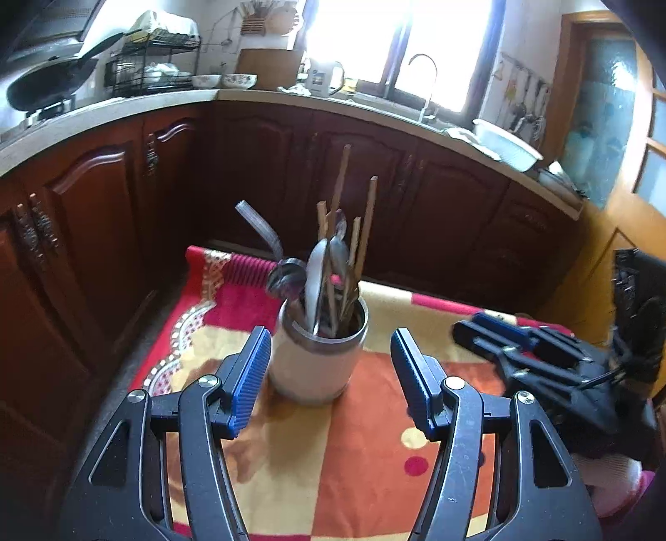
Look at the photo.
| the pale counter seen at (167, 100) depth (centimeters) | 51.0 |
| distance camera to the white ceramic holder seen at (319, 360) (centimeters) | 22.8 |
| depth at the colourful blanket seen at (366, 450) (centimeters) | 25.2 |
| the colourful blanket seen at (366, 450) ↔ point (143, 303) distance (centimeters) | 86.4 |
